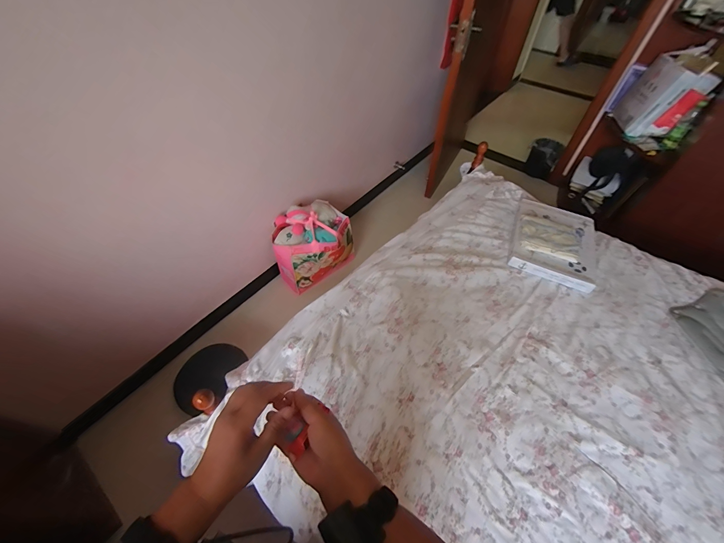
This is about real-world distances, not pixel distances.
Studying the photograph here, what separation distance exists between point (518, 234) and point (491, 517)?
93.4cm

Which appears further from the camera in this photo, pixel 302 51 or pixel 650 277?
pixel 302 51

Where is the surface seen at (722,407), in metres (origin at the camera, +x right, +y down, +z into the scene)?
(1.014, 0.383, 0.864)

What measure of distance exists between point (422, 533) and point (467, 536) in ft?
1.886

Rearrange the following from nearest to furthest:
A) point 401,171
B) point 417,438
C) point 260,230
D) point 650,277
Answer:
1. point 417,438
2. point 650,277
3. point 260,230
4. point 401,171

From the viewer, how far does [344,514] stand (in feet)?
0.981

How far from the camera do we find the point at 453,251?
3.873ft

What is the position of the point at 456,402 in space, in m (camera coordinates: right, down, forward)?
(0.268, 0.372, 0.874)

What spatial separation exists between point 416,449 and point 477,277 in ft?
2.003

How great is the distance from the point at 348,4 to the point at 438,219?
4.030 ft

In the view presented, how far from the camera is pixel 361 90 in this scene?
73.58 inches

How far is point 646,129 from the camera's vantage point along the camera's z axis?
5.236ft

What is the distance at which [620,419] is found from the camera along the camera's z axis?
2.833ft

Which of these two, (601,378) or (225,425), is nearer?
(225,425)

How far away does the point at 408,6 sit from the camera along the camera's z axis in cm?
173.5

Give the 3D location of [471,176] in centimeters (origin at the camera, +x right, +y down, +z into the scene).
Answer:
(52.9, -45.8, 147.9)

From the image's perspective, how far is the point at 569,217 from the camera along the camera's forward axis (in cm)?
131.8

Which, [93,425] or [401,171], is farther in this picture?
[401,171]

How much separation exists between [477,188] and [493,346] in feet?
2.474

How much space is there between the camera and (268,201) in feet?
5.706

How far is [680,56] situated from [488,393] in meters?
1.912

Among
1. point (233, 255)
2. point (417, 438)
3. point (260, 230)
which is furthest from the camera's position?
point (260, 230)

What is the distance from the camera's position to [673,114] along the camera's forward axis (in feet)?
5.037
